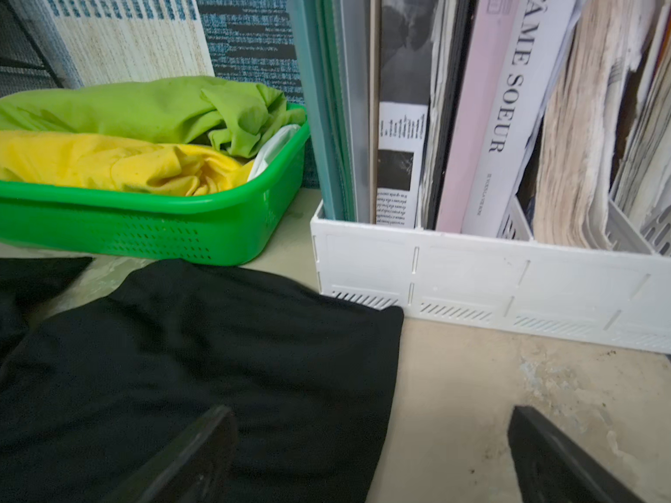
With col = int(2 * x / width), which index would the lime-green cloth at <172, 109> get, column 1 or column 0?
column 0
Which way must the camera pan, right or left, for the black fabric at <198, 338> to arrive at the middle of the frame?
left
